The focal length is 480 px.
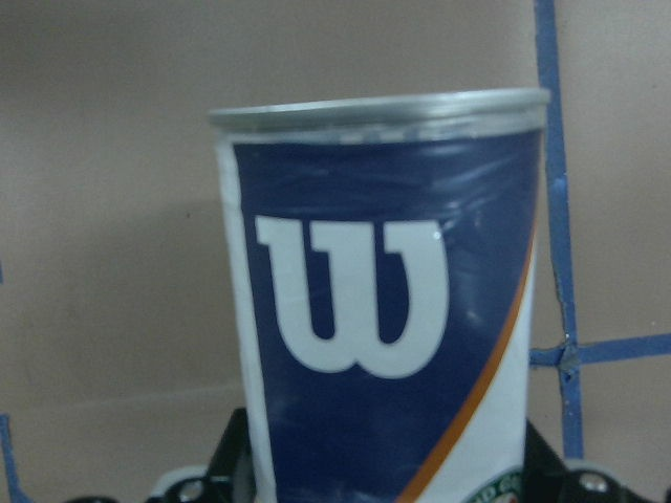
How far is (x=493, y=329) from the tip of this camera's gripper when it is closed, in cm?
6.8

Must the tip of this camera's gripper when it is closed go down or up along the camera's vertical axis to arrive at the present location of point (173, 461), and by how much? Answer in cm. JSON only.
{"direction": "down", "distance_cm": 2.9}

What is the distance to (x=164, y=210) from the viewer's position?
19.6 cm

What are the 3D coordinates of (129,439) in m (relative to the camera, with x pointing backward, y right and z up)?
(-0.199, -0.087, -0.079)

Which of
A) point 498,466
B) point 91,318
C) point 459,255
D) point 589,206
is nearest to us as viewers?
point 498,466

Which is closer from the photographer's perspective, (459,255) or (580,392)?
(459,255)

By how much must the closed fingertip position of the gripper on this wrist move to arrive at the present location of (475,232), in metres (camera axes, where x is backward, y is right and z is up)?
(-0.021, 0.039, 0.066)

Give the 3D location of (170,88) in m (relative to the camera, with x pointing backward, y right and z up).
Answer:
(-0.194, -0.069, 0.064)

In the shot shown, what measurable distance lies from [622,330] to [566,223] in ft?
0.19

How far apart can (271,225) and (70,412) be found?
0.432 feet

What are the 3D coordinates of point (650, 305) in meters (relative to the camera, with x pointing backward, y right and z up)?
(-0.228, 0.146, -0.027)

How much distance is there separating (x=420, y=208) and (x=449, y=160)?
0.115 ft

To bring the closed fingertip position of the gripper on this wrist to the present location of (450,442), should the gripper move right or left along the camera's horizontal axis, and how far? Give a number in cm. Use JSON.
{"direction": "right", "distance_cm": 2.0}

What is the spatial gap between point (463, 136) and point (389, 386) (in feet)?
0.35

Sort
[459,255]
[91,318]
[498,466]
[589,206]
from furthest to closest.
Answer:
[589,206] → [91,318] → [459,255] → [498,466]

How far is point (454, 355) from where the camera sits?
0.16 m

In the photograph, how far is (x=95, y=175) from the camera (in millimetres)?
192

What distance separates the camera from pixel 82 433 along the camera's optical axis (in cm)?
19.6

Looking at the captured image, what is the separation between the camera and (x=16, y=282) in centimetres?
18.9

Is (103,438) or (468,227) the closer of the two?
(468,227)

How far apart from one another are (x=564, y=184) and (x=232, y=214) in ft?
0.49

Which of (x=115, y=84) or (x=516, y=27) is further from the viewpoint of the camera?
(x=516, y=27)

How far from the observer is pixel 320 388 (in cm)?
13.5

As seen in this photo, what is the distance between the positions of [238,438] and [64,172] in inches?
5.08

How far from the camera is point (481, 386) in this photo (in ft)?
0.59

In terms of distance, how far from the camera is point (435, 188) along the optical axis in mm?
154

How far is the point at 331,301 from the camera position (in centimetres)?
13.6
